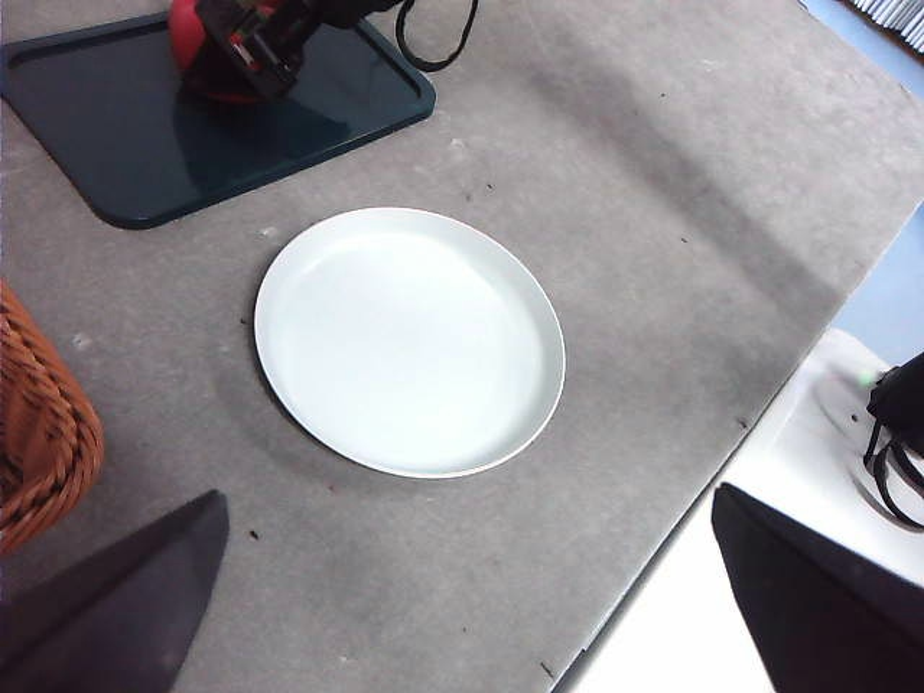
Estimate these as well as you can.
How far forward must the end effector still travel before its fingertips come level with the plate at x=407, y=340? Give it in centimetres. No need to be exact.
Around 27 cm
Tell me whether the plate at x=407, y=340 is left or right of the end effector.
Left
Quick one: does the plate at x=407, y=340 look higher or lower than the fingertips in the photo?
Higher
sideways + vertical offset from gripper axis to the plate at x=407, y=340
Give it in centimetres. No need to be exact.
Left: 4 cm / down: 7 cm
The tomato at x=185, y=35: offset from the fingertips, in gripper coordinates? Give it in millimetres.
Left: 181 mm / up: 110 mm / forward: 350 mm
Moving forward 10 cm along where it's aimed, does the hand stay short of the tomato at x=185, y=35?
Yes
